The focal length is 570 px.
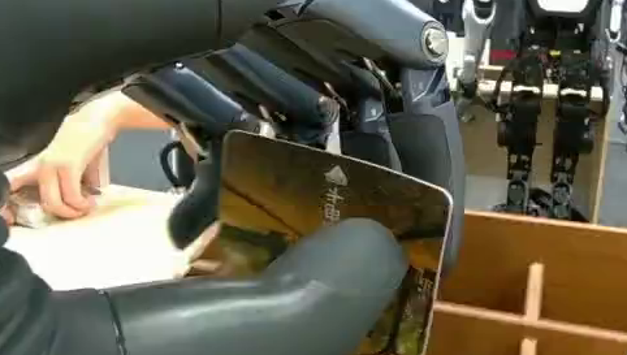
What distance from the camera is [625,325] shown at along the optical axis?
5.25 inches

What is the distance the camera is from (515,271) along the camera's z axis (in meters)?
0.142

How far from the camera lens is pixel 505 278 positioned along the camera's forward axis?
14.4cm

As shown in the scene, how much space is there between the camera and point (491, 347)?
12.3 cm

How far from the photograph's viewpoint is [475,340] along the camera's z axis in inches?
4.90

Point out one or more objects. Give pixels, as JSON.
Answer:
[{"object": "card", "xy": [376, 200]}]
